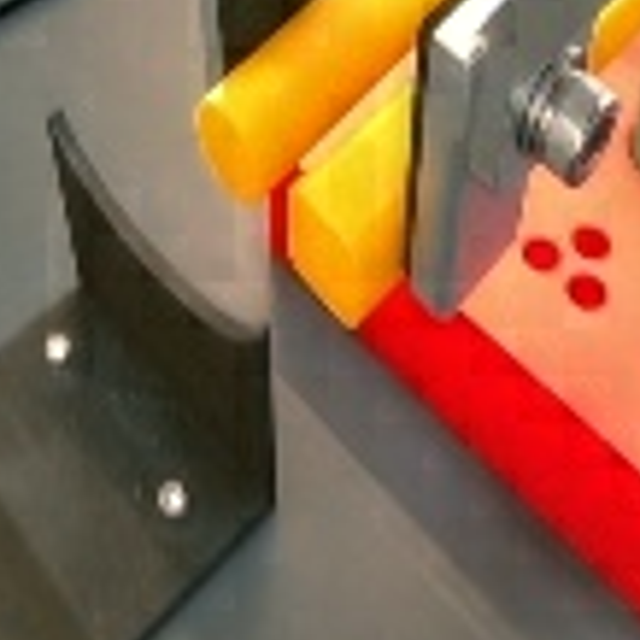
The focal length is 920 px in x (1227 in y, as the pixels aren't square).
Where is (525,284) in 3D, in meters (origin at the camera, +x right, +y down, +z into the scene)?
(0.074, -0.010, 0.333)

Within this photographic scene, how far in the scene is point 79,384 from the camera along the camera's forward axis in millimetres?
365

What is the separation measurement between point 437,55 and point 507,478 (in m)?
0.249

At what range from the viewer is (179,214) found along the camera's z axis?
42.6cm

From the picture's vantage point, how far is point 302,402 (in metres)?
0.369

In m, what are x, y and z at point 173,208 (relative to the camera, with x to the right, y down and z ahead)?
(-0.069, -0.039, 0.428)

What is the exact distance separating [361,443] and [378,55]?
8.35 inches

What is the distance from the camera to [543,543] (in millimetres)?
337

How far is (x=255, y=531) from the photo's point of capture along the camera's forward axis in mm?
339

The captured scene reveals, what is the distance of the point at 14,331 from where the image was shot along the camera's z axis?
388mm

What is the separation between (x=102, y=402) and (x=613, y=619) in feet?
0.657

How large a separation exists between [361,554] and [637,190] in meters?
0.152

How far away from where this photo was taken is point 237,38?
15.2 centimetres

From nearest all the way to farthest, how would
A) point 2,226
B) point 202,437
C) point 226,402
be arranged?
1. point 226,402
2. point 202,437
3. point 2,226

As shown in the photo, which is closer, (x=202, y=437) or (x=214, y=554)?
(x=214, y=554)

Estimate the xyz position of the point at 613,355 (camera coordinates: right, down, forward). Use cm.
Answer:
(10.1, 0.9, 31.7)

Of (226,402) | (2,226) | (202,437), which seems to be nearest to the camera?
(226,402)

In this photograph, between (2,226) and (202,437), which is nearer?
(202,437)

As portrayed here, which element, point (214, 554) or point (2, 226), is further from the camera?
point (2, 226)

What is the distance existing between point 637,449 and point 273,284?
16.8cm

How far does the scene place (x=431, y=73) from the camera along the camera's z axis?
117 millimetres

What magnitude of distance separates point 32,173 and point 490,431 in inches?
9.45

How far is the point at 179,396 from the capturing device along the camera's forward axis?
35.6 centimetres
